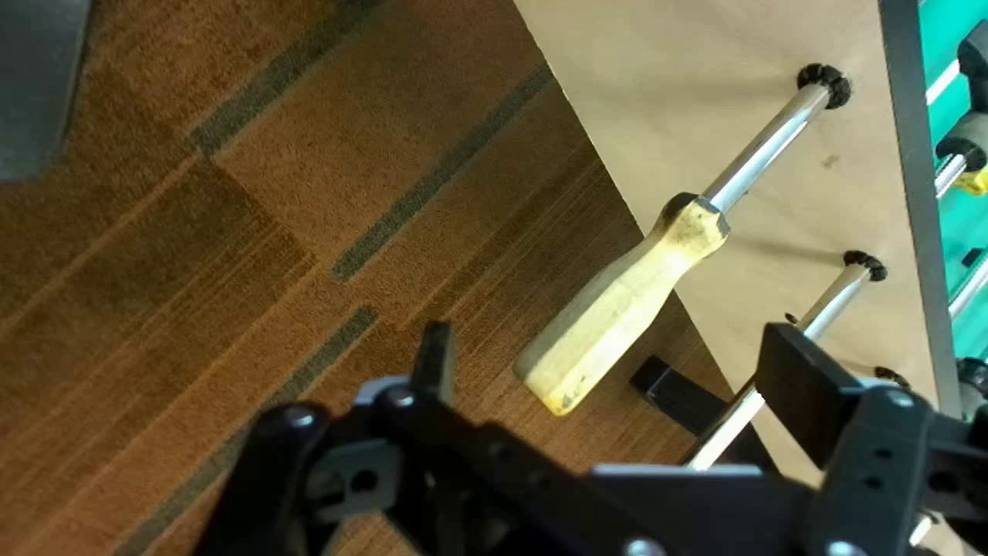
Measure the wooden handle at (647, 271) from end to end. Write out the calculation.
True span ≈ 12.3 cm
Opposite edges: (535, 393), (709, 204)
Span in the image = √((709 - 535)² + (393 - 204)²) = 257 px
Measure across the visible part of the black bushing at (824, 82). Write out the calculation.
True span ≈ 2.8 cm
Opposite edges: (804, 68), (848, 100)
Span in the image = √((848 - 804)² + (100 - 68)²) = 54 px
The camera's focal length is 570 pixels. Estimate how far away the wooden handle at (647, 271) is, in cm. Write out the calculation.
Distance = focal length × true span / span in the image = 570 × 12.3 / 257 = 27.3 cm
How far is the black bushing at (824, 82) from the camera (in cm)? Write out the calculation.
Distance = focal length × true span / span in the image = 570 × 2.8 / 54 = 29.6 cm
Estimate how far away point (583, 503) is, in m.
0.078
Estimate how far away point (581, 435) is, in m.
1.627
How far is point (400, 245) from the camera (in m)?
1.139
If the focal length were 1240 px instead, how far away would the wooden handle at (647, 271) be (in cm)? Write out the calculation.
Distance = focal length × true span / span in the image = 1240 × 12.3 / 257 = 59.3 cm
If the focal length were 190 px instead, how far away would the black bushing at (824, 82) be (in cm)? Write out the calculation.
Distance = focal length × true span / span in the image = 190 × 2.8 / 54 = 9.9 cm
